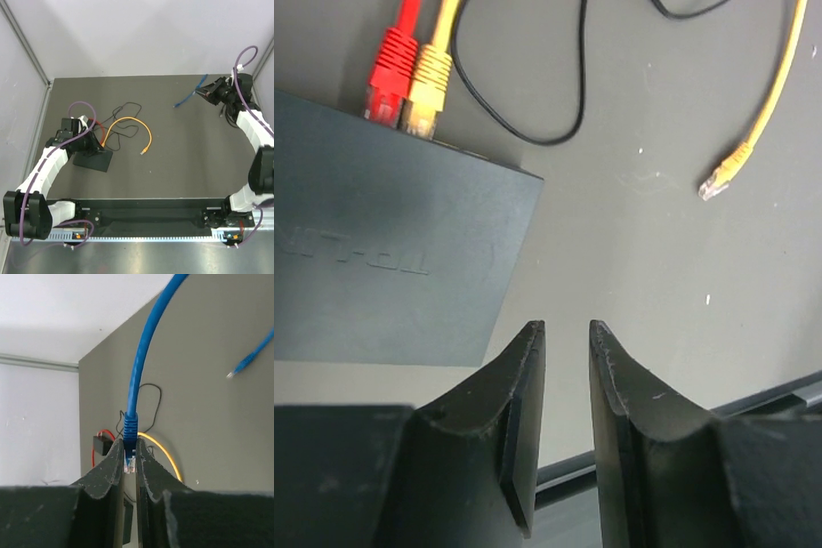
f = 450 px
- What left-right shift would put the TCP in line with the switch located at (342,240)? (Unit: millimetres) A rough figure will do.
- 86 mm left.
- Align with the red plug located at (392,74): left or right?
- Left.
- How far sideways must you move the gripper to be aligned with the yellow plug located at (428,80)? (Unit: millimetres) A rough figure will do.
- 54 mm left.
- Determine the axial distance between the fingertips and the yellow plug located at (428,80). (Unit: millimetres) A rough figure will do.
- 87 mm.
- Give the along-axis distance from the fingertip plane to the switch located at (342,240). (Unit: millimetres) A rough figure will do.
- 37 mm.
- What's the z-distance of the red plug located at (392,74) from the camera? (Unit: millimetres) A rough figure will do.
- 165 mm.
